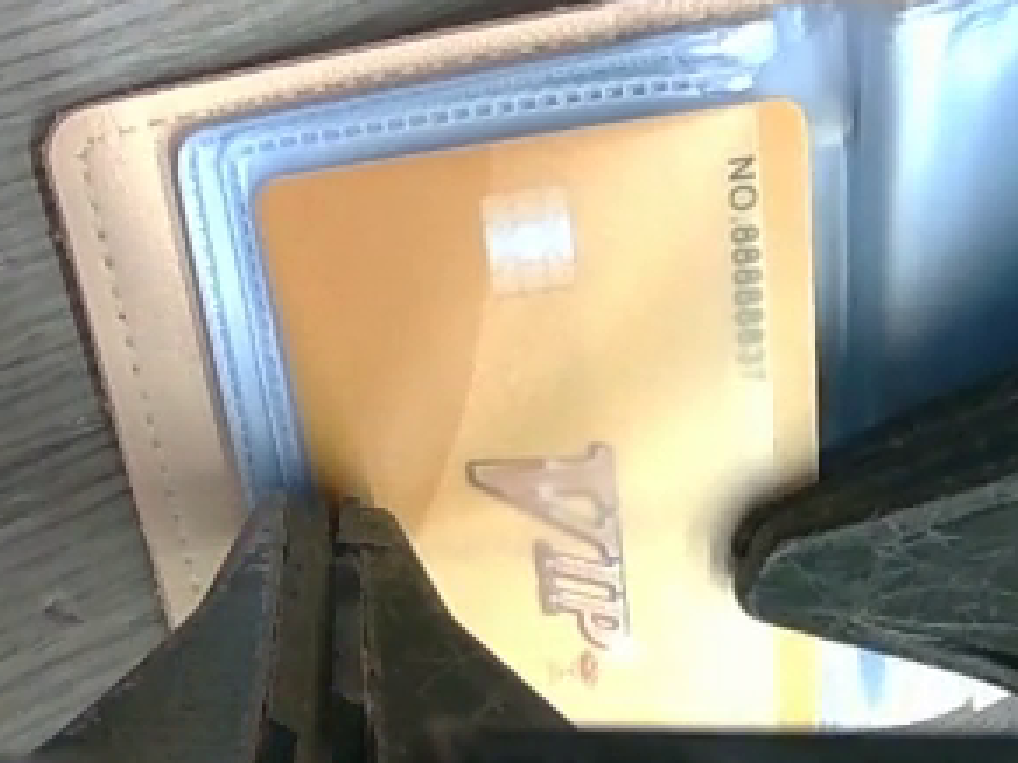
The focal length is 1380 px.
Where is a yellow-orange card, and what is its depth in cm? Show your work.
Position in the image: (550, 327)
Edges: (301, 427), (811, 412)
Apparent size = sqrt((811 - 301)**2 + (427 - 412)**2) = 510 px
Actual size ~ 5.4 cm
Distance = focal length * actual size / apparent size = 1380 * 5.4 / 510 = 14.6 cm
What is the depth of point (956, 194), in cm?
14.1
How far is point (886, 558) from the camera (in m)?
0.142
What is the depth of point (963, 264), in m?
0.145
